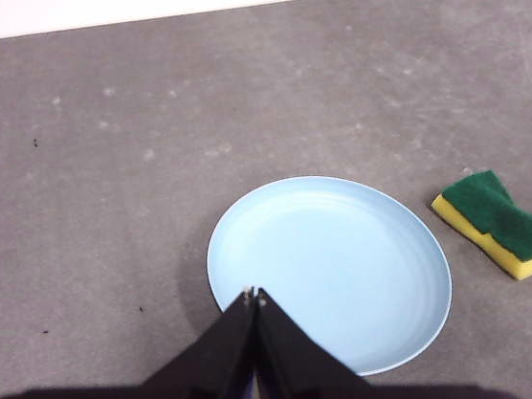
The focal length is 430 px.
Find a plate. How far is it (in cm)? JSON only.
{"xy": [343, 256], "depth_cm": 40.2}
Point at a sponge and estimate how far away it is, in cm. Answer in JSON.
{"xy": [477, 205], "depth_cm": 41.6}
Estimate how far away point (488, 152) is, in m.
0.519
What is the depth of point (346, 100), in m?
0.584
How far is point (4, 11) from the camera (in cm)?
64.3
